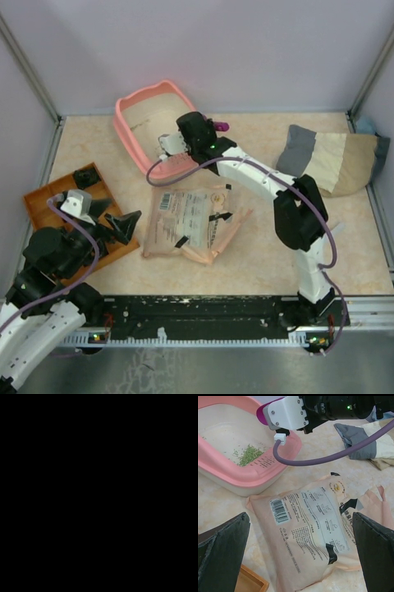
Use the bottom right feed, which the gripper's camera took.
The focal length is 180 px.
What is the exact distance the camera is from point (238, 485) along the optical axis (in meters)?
0.40

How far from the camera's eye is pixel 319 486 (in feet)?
1.50

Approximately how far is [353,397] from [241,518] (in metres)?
0.23

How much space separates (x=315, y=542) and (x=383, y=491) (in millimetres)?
217

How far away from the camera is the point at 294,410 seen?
308 mm

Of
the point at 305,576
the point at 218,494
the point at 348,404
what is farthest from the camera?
the point at 218,494

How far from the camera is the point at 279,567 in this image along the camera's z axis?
34.5 cm

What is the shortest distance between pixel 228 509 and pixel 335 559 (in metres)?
0.28

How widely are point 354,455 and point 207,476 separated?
496 millimetres

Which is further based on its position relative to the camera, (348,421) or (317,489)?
(348,421)

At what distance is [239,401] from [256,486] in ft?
1.09

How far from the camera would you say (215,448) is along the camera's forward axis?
574 millimetres

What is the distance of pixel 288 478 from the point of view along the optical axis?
546 millimetres

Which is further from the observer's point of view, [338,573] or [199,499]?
[199,499]

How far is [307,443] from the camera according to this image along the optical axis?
0.68 metres

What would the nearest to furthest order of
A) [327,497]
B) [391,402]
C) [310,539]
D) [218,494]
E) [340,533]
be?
[391,402] → [310,539] → [340,533] → [327,497] → [218,494]

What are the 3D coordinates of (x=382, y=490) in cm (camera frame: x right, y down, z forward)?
(21.8, -0.8, 43.3)

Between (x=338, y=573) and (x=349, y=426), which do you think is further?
(x=349, y=426)

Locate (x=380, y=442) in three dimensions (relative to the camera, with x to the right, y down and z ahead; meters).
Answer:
(0.324, -0.197, 0.660)

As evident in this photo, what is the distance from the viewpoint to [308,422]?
33.6 centimetres

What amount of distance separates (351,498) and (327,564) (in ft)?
0.85

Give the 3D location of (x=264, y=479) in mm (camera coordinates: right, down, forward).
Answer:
(-75, -33, 418)

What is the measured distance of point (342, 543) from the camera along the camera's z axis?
0.39 meters
